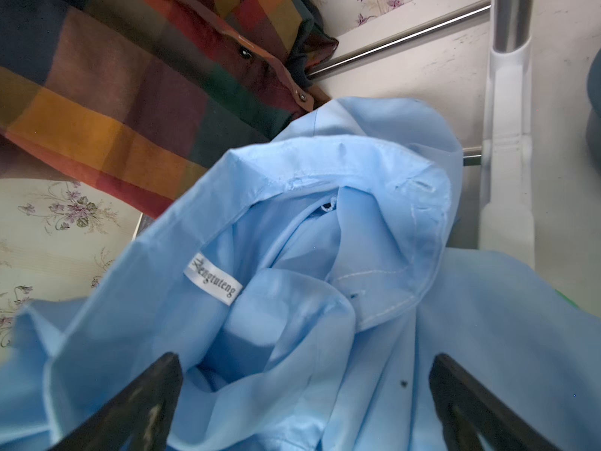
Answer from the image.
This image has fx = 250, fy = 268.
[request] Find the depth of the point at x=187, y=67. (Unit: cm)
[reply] 24.5 centimetres.
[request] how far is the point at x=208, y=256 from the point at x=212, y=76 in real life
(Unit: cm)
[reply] 19.4 centimetres.
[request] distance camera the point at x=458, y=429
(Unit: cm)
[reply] 7.2 centimetres.
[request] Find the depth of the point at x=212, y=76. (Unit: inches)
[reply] 10.3 inches.
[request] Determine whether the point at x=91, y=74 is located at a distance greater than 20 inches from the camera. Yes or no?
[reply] No.
